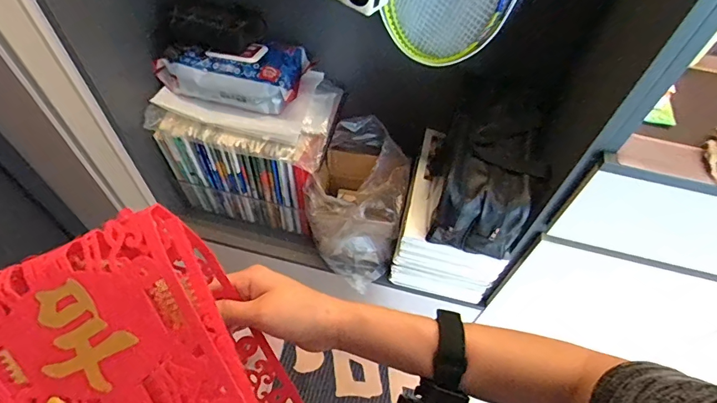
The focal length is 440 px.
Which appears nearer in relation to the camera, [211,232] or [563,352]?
[563,352]

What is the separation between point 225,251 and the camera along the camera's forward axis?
1.081 meters

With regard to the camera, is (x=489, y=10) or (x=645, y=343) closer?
(x=489, y=10)

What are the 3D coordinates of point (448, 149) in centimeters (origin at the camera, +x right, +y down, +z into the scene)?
(17.9, -10.3, 88.2)

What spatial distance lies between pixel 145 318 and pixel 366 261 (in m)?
0.761

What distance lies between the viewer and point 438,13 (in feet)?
2.286

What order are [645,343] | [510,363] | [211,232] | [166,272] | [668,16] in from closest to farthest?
[166,272] < [510,363] < [668,16] < [645,343] < [211,232]

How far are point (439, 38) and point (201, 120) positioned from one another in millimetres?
494

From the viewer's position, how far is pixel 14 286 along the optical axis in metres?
0.272

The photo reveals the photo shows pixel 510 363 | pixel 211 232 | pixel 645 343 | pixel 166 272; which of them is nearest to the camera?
pixel 166 272

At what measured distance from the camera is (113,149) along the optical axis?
857 millimetres

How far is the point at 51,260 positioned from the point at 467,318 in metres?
0.967

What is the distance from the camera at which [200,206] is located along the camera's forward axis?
1.118 metres

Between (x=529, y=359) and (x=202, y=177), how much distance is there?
2.724 ft

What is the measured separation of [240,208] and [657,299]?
0.918 meters

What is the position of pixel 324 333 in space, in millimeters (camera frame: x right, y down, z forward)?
(-28, 110, 369)

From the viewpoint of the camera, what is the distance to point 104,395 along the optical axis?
0.967ft

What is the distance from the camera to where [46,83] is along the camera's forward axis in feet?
2.221

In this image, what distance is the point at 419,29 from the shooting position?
739 mm

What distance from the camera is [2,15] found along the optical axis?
1.914ft

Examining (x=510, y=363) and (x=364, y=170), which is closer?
(x=510, y=363)

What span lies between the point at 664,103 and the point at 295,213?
730 mm

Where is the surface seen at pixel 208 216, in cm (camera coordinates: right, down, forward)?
(-37.8, 3.8, 111.4)
